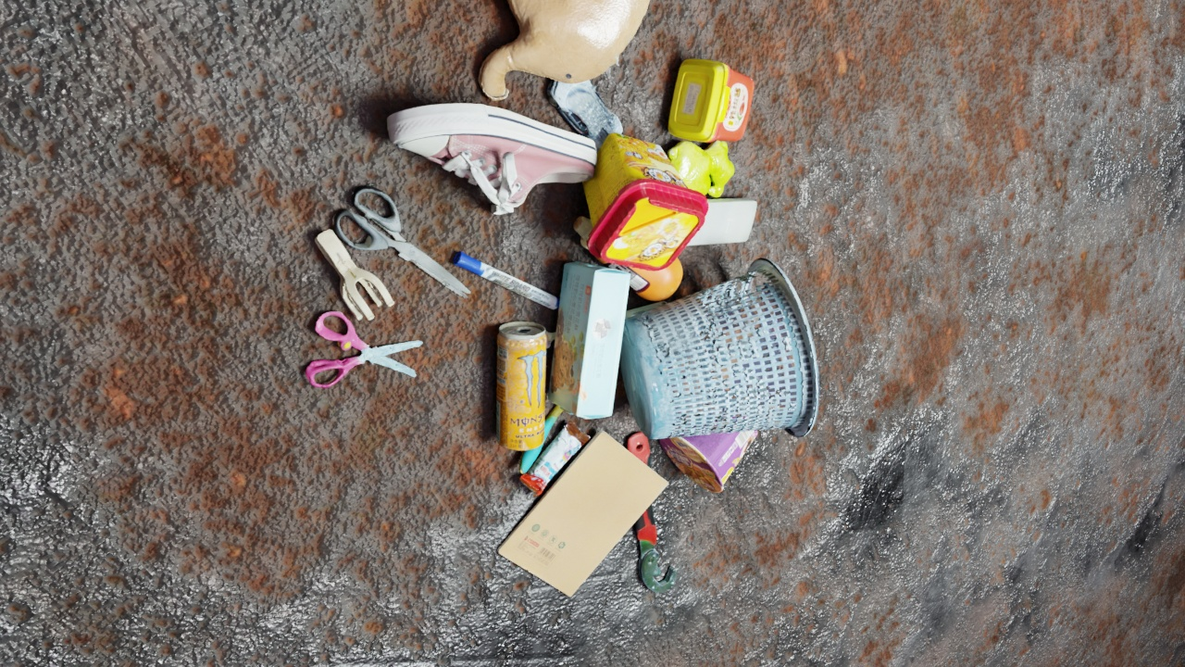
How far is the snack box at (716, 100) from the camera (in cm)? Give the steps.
Edge pixels: (672, 99), (752, 99)
Actual span ≈ 9.6 cm
Apparent span = 752 - 672 = 80 px
Focal length ≈ 850 px
Distance from the camera = focal length · actual span / apparent span = 850 · 9.6 / 80 = 102.0 cm
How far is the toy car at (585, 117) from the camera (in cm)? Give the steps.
Edge pixels: (553, 81), (601, 145)
Actual span ≈ 8.9 cm
Apparent span = √((601 - 553)² + (145 - 81)²) = 80 px
Distance from the camera = focal length · actual span / apparent span = 850 · 8.9 / 80 = 94.6 cm
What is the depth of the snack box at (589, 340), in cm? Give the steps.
Edge pixels: (601, 265), (580, 418)
Actual span ≈ 18.0 cm
Apparent span = √((601 - 580)² + (418 - 265)²) = 154 px
Distance from the camera = focal length · actual span / apparent span = 850 · 18.0 / 154 = 99.4 cm
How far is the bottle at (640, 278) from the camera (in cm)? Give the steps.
Edge pixels: (573, 228), (682, 279)
Actual span ≈ 14.4 cm
Apparent span = √((682 - 573)² + (279 - 228)²) = 120 px
Distance from the camera = focal length · actual span / apparent span = 850 · 14.4 / 120 = 102.0 cm
